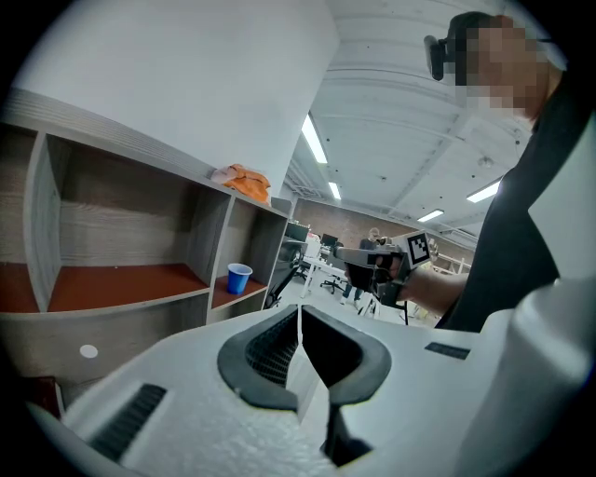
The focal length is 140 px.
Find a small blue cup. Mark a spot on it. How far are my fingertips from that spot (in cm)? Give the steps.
Where the fingertips would meet: at (307, 301), depth ~ 11.0 cm
Small blue cup: at (237, 278), depth ~ 37.4 cm
Forward = object depth - fingertip depth = 37.4 - 11.0 = 26.4 cm
Right of the fingertips ~ -17.8 cm
Down from the fingertips ~ 6.3 cm
Total distance = sqrt(forward**2 + right**2 + down**2) = sqrt(26.4**2 + (-17.8)**2 + 6.3**2) = 32.5 cm
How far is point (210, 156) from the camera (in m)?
0.295
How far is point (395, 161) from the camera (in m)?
2.105
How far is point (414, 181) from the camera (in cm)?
229.7
